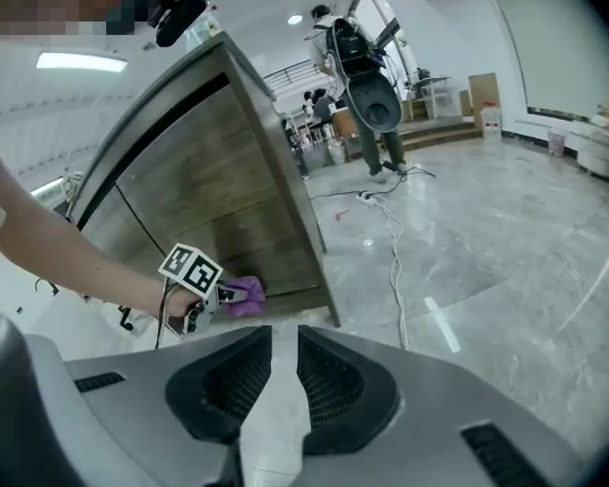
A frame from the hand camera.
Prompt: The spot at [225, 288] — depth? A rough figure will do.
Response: 32 cm

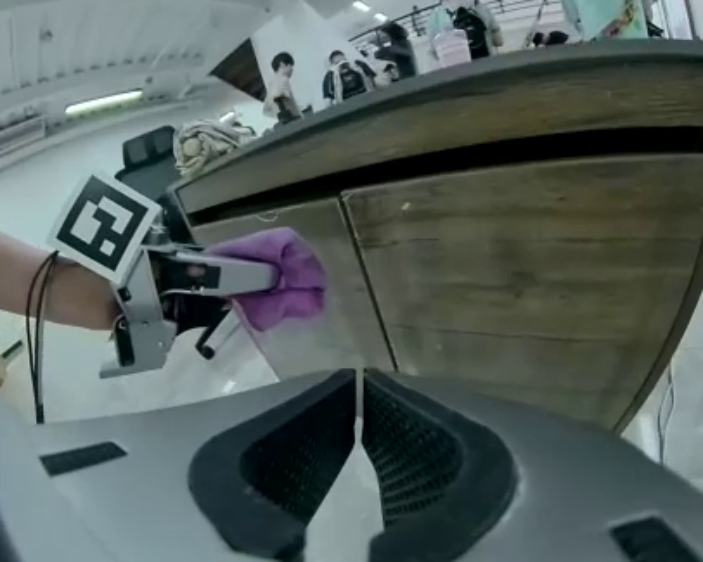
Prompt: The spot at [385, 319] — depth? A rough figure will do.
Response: 37 cm

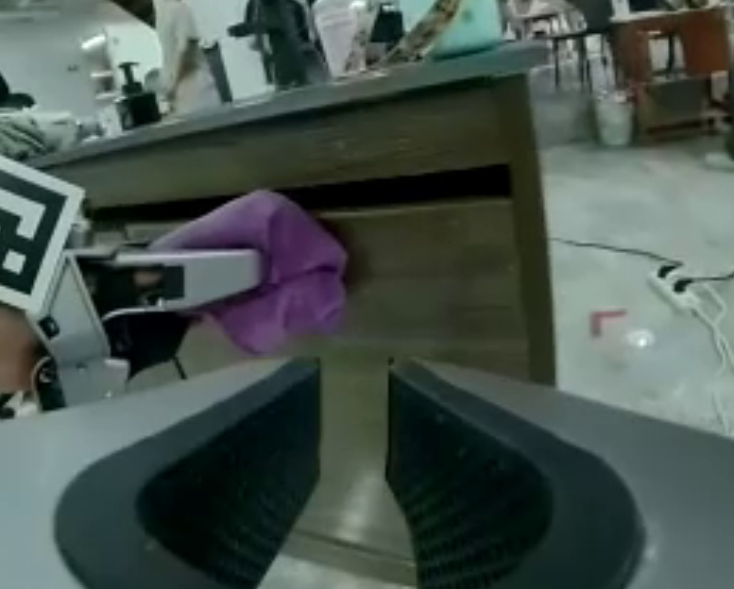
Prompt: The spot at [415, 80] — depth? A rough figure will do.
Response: 23 cm

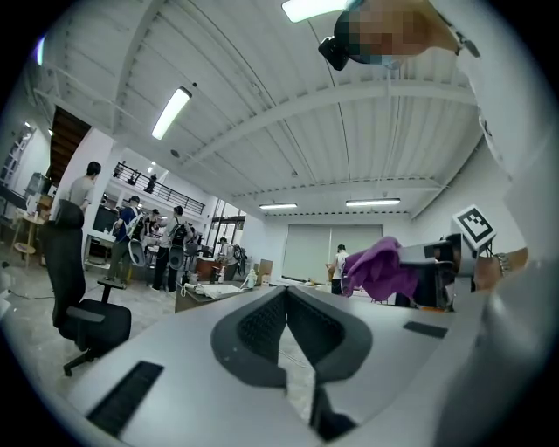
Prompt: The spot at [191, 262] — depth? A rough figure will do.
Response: 352 cm

